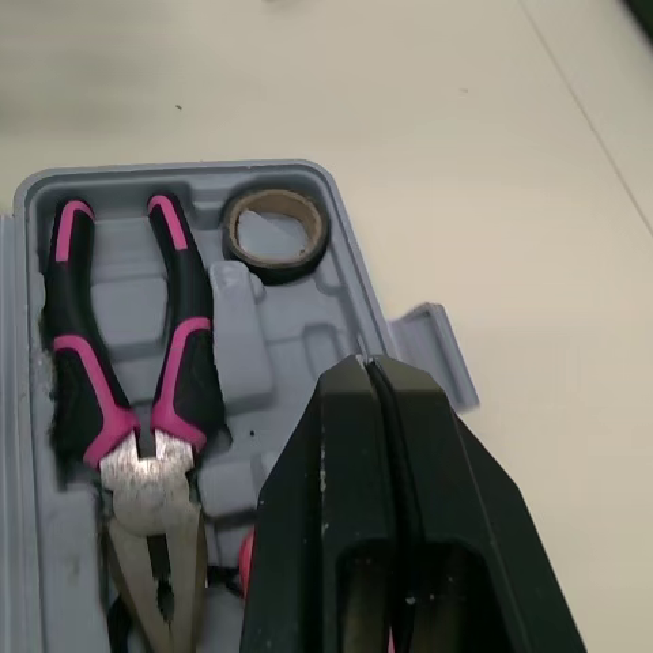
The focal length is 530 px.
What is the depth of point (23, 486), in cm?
14.7
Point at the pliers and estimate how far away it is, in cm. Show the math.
Location: (155, 531)
Endpoints: (53, 431), (224, 418)
Span in the image = sqrt((224 - 53)**2 + (431 - 418)**2) = 171 px
Physical span ~ 5.0 cm
Distance = focal length * physical span / span in the image = 530 * 5.0 / 171 = 15.5 cm
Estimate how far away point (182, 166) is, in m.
0.20
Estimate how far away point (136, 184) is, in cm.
20.1
